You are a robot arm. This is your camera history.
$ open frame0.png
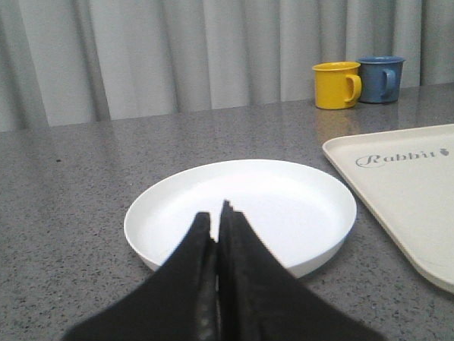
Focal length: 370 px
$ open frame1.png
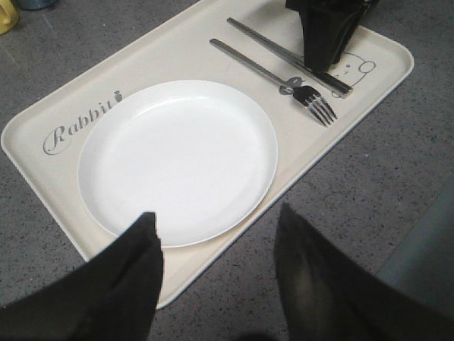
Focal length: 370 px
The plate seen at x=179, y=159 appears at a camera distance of 35.8 cm.
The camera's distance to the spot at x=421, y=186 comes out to 32.4 cm.
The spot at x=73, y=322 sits 6.5 cm from the camera.
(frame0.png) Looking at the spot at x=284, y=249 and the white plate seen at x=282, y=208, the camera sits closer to the spot at x=284, y=249.
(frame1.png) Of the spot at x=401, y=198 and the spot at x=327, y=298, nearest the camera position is the spot at x=327, y=298.
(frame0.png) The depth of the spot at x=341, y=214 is 30.3 cm.
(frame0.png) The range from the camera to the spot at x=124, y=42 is 66.4 cm.
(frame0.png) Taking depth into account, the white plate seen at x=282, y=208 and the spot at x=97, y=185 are 22.1 cm apart.
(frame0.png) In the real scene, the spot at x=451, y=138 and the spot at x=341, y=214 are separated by 23.0 cm, point to point.
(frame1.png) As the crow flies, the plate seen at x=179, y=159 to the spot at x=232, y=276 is 12.3 cm.
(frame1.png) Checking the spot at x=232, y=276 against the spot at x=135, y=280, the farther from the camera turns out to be the spot at x=232, y=276.
